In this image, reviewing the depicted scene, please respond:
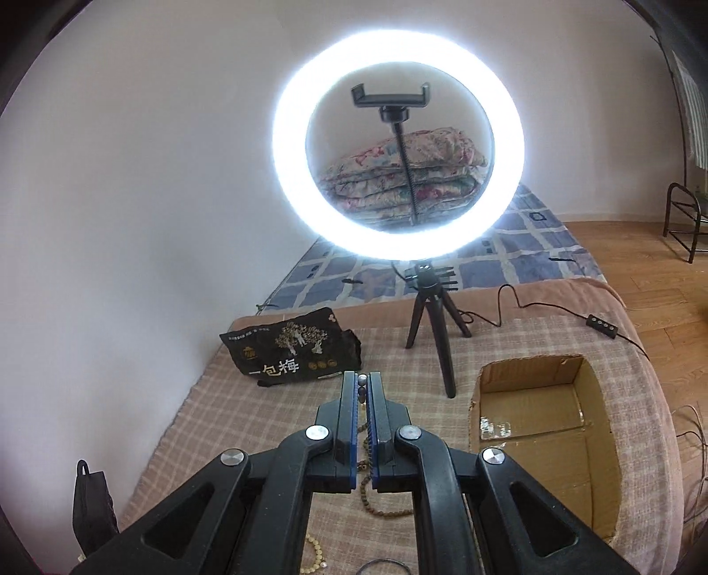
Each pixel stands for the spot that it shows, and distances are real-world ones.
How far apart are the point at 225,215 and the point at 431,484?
0.869 meters

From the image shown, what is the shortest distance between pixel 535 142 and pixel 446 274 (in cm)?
123.6

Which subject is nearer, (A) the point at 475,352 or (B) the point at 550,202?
(A) the point at 475,352

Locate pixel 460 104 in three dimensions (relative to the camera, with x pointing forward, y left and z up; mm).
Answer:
(1078, -560, 1086)

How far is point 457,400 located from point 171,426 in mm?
621

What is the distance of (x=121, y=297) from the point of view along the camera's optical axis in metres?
0.435

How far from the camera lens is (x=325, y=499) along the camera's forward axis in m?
0.306

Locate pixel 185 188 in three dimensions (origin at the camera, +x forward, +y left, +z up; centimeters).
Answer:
(59.0, 47.1, 32.8)

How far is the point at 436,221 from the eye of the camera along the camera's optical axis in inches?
11.43

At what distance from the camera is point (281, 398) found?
488 mm

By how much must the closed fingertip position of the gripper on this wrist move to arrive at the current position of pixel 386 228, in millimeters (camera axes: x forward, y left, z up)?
(176, -34, 128)

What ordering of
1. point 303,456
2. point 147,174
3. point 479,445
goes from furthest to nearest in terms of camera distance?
point 147,174 > point 479,445 > point 303,456

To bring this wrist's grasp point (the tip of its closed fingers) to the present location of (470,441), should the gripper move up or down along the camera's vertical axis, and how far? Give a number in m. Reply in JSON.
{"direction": "down", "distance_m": 0.115}

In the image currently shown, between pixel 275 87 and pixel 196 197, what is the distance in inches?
31.22

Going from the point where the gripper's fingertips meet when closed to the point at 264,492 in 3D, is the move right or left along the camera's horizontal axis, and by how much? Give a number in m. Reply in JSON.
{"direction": "left", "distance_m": 0.023}

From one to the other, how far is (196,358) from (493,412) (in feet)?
2.231

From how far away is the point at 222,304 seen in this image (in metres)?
0.724

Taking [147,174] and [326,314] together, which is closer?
[326,314]

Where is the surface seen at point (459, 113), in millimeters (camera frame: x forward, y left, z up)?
(1115, -556, 1041)

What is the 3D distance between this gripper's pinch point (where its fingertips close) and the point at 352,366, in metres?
0.353

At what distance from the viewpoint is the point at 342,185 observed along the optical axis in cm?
106.6

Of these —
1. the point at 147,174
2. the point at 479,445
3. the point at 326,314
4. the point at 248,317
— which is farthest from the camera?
the point at 248,317

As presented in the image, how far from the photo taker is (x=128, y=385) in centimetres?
42.8

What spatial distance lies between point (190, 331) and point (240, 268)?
0.268m

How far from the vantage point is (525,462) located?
251 millimetres

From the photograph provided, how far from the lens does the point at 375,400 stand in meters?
0.097

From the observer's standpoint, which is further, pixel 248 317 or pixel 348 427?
pixel 248 317
